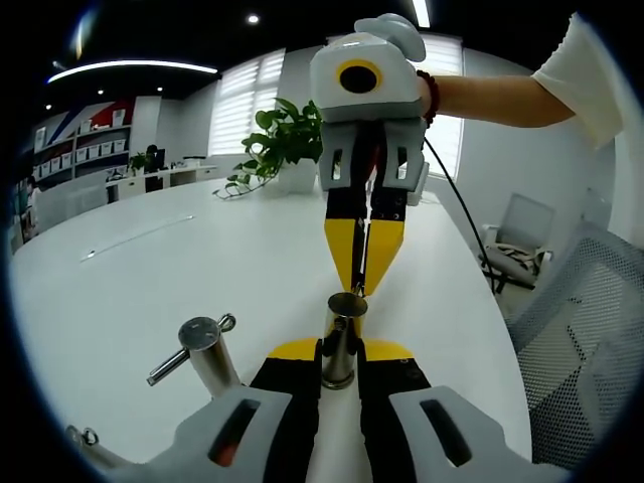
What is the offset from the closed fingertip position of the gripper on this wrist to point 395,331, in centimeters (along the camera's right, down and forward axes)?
(4.8, 1.7, 5.4)

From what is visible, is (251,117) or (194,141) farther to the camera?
(194,141)

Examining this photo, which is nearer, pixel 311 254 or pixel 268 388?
pixel 268 388

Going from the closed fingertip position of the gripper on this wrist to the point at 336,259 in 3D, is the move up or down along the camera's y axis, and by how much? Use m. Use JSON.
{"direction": "up", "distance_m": 0.048}

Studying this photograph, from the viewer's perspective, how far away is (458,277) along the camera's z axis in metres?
0.275

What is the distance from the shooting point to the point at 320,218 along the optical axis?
46.3 cm

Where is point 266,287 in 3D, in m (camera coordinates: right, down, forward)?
(-0.073, 0.044, 0.208)

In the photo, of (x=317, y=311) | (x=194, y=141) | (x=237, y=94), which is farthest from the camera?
(x=194, y=141)

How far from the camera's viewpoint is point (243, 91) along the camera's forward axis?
106.07 inches

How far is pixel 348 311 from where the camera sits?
0.094 meters

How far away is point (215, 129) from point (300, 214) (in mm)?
4069

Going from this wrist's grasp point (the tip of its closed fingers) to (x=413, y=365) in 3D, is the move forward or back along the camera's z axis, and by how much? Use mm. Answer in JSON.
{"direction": "back", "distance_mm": 39}

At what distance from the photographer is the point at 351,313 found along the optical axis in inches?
3.65

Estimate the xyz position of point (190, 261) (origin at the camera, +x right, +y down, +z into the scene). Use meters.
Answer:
(-0.190, 0.021, 0.229)

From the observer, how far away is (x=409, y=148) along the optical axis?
5.27 inches

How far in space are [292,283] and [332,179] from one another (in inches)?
4.74

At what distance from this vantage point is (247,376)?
0.362ft

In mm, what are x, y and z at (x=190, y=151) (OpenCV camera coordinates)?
(-3180, -2033, 3502)

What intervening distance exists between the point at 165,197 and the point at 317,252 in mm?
657

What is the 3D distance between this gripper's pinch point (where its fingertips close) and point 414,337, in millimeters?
81

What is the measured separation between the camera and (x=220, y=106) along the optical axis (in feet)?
9.708

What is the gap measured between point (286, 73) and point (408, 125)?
327.6 centimetres

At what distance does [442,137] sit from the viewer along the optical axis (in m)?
1.838

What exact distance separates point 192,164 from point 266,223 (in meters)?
3.545

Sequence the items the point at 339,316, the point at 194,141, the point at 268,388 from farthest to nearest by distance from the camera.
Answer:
1. the point at 194,141
2. the point at 339,316
3. the point at 268,388

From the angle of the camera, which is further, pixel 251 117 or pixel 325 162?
pixel 251 117

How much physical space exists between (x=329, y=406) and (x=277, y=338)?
0.067 metres
